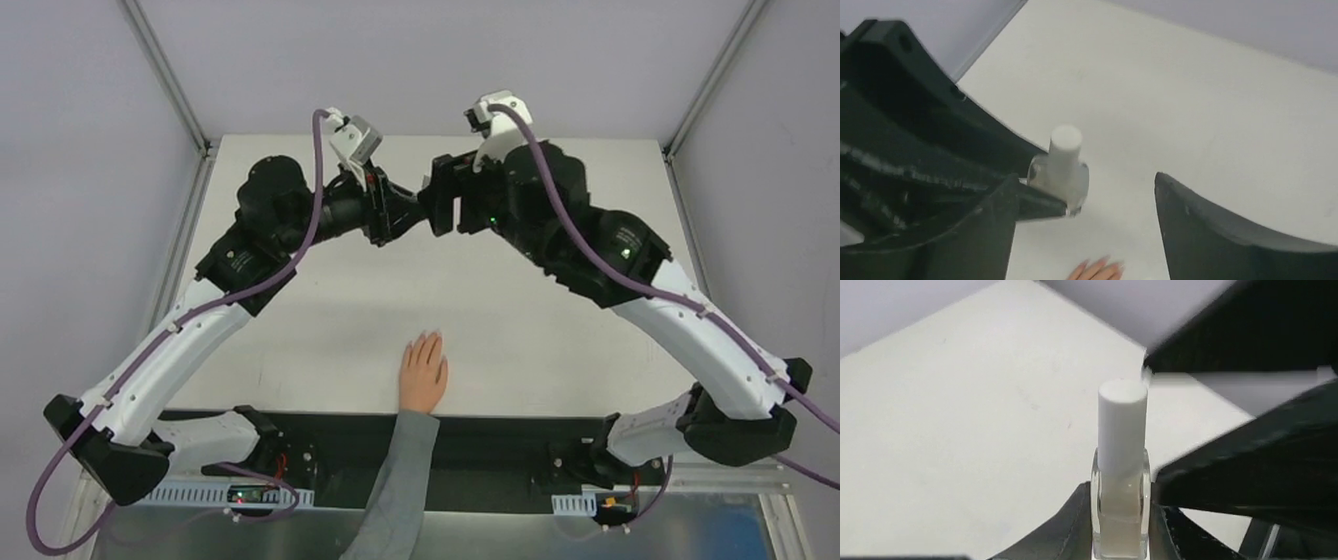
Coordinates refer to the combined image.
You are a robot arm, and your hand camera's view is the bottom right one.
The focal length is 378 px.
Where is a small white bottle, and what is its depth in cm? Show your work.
Location: (1122, 500)
Endpoints: (1092, 470), (1149, 470)
Apparent span = 1149 - 1092 = 57 px
True span ~ 2.0 cm
Distance from the camera = focal length * true span / apparent span = 378 * 2.0 / 57 = 13.3 cm
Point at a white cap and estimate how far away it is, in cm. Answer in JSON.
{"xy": [1122, 425], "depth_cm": 11.8}
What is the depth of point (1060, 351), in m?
0.74
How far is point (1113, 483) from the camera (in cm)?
12.6
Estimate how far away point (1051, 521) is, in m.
0.10
